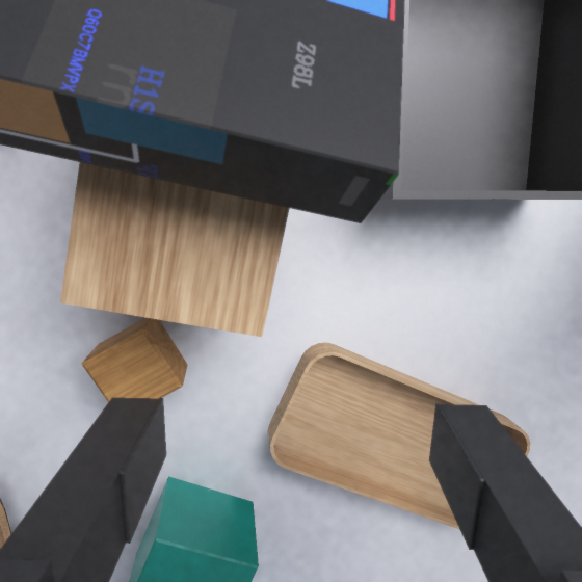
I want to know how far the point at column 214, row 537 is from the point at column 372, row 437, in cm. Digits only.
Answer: 9.8
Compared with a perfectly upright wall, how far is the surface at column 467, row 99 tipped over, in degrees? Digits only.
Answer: 90
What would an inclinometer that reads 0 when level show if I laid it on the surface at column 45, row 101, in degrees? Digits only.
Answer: 59
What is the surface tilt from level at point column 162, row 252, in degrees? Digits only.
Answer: 0
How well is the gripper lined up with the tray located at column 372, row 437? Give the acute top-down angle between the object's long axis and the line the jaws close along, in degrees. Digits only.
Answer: 24
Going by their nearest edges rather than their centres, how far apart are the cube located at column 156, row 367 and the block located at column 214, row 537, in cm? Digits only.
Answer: 5.0
